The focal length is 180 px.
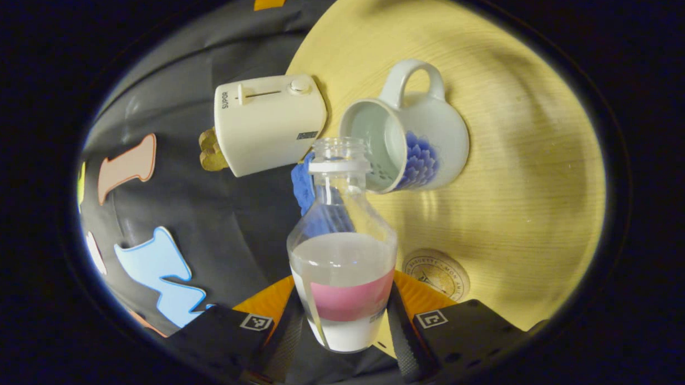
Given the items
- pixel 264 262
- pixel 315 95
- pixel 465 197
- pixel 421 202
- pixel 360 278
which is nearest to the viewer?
pixel 360 278

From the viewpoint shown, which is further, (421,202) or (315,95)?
(315,95)

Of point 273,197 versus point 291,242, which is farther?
point 273,197

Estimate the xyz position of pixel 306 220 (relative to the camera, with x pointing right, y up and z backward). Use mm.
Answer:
(-19, -17, -91)

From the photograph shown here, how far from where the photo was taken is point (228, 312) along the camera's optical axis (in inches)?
2.31

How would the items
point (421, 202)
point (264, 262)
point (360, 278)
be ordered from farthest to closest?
1. point (264, 262)
2. point (421, 202)
3. point (360, 278)

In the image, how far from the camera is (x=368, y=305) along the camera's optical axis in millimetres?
80

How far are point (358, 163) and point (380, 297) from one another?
0.087 metres

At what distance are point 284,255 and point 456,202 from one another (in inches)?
16.77

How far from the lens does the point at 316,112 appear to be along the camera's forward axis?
249mm

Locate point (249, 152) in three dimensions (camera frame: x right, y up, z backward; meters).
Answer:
(-0.143, 0.071, -0.242)

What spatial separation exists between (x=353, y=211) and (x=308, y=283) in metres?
0.049

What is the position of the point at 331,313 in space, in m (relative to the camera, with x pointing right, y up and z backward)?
(-0.006, -0.079, -0.080)

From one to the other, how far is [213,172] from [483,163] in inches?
19.70

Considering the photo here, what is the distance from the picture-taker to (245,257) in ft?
1.229

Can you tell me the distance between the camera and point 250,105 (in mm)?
194

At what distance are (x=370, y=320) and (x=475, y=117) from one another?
193mm

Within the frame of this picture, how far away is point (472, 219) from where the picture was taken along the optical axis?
0.131 m

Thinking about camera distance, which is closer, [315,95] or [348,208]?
[348,208]

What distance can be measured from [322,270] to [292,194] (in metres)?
0.397

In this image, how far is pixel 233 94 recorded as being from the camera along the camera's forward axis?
0.589 feet

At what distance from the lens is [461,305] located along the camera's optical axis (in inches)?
2.34

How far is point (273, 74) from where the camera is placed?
1.390 ft
